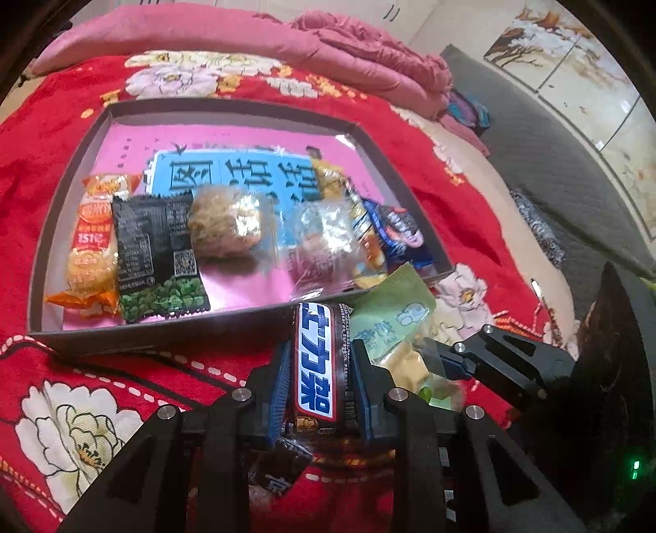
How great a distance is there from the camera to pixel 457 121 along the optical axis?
1.054 m

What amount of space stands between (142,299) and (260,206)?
0.087m

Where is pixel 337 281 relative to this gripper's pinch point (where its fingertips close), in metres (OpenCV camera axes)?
(0.009, -0.034, 0.025)

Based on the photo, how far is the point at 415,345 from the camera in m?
0.128

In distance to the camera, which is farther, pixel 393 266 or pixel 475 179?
pixel 475 179

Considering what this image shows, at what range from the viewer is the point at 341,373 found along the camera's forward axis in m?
0.106

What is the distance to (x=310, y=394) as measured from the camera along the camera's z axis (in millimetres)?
99

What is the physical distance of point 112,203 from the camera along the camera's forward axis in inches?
3.90

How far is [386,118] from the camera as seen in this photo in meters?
0.400

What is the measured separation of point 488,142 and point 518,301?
1450 millimetres

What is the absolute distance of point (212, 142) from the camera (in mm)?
196

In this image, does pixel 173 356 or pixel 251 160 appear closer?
pixel 173 356

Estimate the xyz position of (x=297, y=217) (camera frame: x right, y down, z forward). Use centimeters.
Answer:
(-1.6, -3.9, 15.3)

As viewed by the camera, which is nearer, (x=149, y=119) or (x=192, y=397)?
(x=192, y=397)

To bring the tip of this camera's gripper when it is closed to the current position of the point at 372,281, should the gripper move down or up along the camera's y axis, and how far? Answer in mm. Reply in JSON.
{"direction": "up", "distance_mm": 35}

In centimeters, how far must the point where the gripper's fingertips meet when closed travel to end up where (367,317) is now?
3.0

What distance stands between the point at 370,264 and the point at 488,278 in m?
0.207

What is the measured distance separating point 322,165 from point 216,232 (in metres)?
0.113

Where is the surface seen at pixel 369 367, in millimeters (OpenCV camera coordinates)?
(19, 35, 97)

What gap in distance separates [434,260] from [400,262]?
49 mm

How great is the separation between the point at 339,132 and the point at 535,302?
391 millimetres

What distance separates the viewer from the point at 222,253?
0.457 ft

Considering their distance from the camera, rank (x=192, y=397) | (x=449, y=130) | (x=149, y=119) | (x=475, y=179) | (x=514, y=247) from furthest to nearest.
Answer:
(x=449, y=130) → (x=475, y=179) → (x=514, y=247) → (x=149, y=119) → (x=192, y=397)

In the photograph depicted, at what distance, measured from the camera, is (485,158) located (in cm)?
107.3

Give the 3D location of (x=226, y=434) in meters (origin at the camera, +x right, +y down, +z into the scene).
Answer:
(-0.027, 0.044, 0.059)

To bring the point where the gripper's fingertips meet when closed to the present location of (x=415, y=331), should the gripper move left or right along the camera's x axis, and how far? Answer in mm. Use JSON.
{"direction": "right", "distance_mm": 51}

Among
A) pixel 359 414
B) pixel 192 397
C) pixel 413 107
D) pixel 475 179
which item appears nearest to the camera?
pixel 359 414
